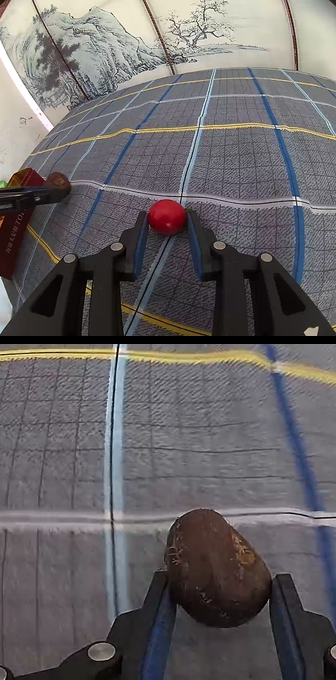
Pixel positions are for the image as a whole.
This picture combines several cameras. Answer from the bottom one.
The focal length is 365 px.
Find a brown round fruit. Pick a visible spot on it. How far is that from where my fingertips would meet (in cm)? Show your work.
Where the fingertips would meet: at (220, 583), depth ≈ 13.1 cm
Brown round fruit: at (218, 576), depth ≈ 10.2 cm
Forward = object depth - fingertip depth = 10.2 - 13.1 = -2.9 cm
Right of the fingertips ≈ -0.1 cm
Down from the fingertips ≈ -1.0 cm
Straight-line distance = sqrt(forward^2 + right^2 + down^2) = sqrt((-2.9)^2 + (-0.1)^2 + (-1.0)^2) = 3.1 cm
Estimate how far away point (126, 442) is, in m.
0.175
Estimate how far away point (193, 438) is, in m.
0.186
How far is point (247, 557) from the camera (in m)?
0.108
